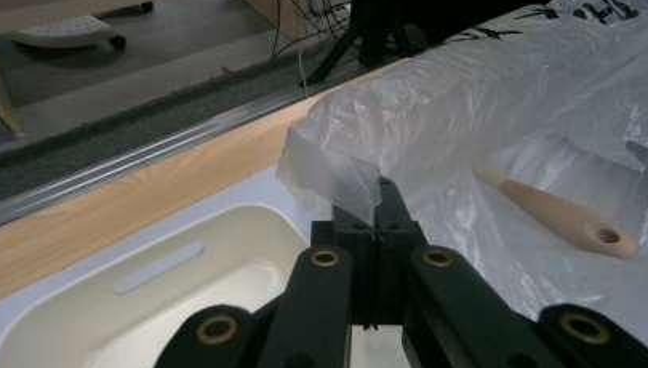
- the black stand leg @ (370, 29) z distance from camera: 5 ft
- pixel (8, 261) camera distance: 1 ft
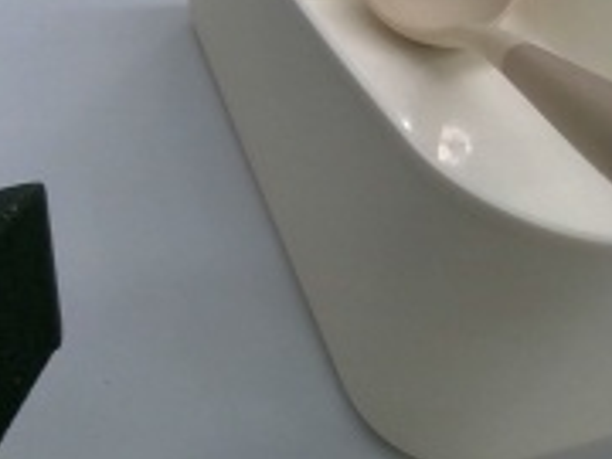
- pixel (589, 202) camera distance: 1 ft
